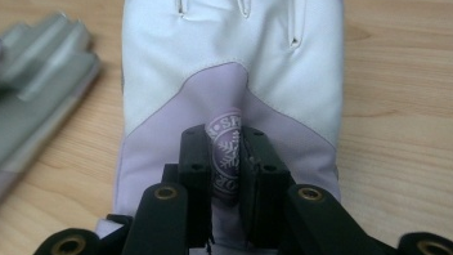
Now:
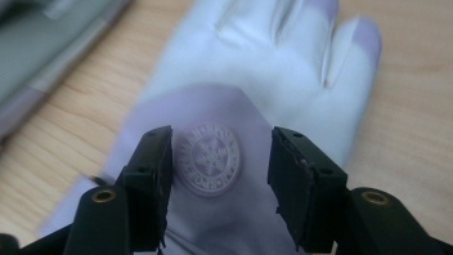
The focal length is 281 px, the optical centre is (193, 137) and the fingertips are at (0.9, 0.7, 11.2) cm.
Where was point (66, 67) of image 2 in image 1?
[39, 145]
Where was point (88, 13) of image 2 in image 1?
[58, 93]
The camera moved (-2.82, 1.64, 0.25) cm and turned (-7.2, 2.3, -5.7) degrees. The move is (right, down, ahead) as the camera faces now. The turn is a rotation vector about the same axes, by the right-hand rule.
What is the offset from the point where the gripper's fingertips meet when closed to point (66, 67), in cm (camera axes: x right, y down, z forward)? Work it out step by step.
Match in image 1: (39, 145)
Lens distortion: small
With the camera's turn undone = (39, 145) rotated by (7.2, -2.3, 5.7) degrees = (24, 93)
Disparity in x = 24 - 66 = -42 px
Pixels from centre = 24 - 193 = -169 px
Depth = (focal length * move right - pixels from centre * move ahead) / disparity = (281 * (-2.82) - (-169) * 0.25) / (-42) = (-792.42 - (-42.25)) / (-42) = -750.17 / (-42) = 17.9 cm
Right of the camera = (x - centre x) * depth / focal length = (66 - 193) * 17.9 / 281 = -8.1 cm
Down from the camera = (y - centre y) * depth / focal length = (67 - 137) * 17.9 / 281 = -4.5 cm
From the fingertips = (right, down, depth) - fingertips = (-8.1, -4.5, 17.9) - (0.9, 0.7, 11.2) = (-9.0, -5.2, 6.7) cm
Between the fingers? no
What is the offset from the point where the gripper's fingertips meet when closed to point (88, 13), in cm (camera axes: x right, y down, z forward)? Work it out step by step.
Match in image 1: (58, 93)
Lens distortion: small
With the camera's turn undone = (58, 93) rotated by (7.2, -2.3, 5.7) degrees = (46, 40)
Disparity in x = 46 - 88 = -42 px
Pixels from centre = 46 - 193 = -147 px
Depth = (focal length * move right - pixels from centre * move ahead) / disparity = (281 * (-2.82) - (-147) * 0.25) / (-42) = (-792.42 - (-36.75)) / (-42) = -755.67 / (-42) = 18.0 cm
Right of the camera = (x - centre x) * depth / focal length = (88 - 193) * 18.0 / 281 = -6.7 cm
Down from the camera = (y - centre y) * depth / focal length = (13 - 137) * 18.0 / 281 = -7.9 cm
From the fingertips = (right, down, depth) - fingertips = (-6.7, -7.9, 18.0) - (0.9, 0.7, 11.2) = (-7.6, -8.6, 6.8) cm
Between the fingers? no
